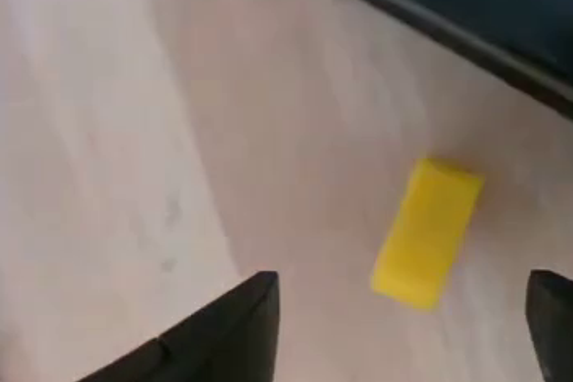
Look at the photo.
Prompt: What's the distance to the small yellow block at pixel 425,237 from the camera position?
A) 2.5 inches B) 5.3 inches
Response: B

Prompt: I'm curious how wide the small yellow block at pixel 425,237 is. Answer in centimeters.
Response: 1.8 centimeters

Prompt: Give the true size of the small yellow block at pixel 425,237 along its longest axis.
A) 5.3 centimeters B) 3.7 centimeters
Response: B

